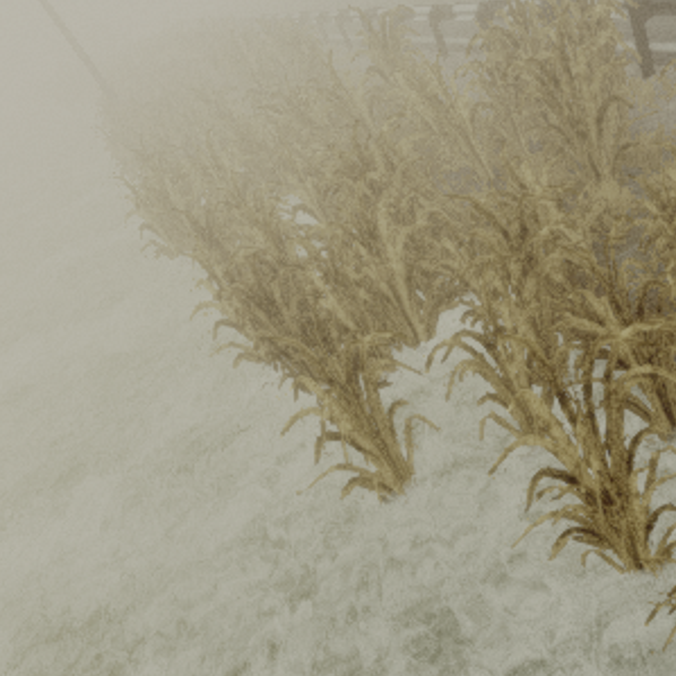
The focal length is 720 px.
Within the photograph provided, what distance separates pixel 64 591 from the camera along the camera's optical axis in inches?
282

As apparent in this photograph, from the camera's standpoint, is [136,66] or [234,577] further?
[136,66]

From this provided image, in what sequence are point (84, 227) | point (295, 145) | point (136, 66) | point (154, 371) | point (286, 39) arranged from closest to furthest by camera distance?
point (154, 371)
point (295, 145)
point (286, 39)
point (84, 227)
point (136, 66)

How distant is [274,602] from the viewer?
5715mm

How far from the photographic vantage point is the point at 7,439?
35.5ft

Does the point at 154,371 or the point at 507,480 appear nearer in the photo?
the point at 507,480

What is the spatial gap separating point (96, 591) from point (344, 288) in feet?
12.4

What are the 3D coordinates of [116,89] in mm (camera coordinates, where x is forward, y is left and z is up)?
(28274, 8470, 9422)

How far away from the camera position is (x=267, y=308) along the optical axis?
22.8 feet

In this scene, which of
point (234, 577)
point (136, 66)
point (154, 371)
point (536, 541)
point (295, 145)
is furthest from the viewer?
point (136, 66)

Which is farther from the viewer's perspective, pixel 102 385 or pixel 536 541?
pixel 102 385

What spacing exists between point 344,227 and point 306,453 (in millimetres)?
2234

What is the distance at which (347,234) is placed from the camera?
6.63 metres

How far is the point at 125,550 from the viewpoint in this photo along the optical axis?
285 inches

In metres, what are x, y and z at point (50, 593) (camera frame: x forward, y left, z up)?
(7.23, 2.90, -2.60)

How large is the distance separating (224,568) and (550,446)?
3.55 meters

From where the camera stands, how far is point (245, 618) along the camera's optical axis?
5724mm

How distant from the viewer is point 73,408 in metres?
10.6

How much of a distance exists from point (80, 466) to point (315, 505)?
4041mm

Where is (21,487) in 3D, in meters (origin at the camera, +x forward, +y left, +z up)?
(9.38, 4.12, -1.96)
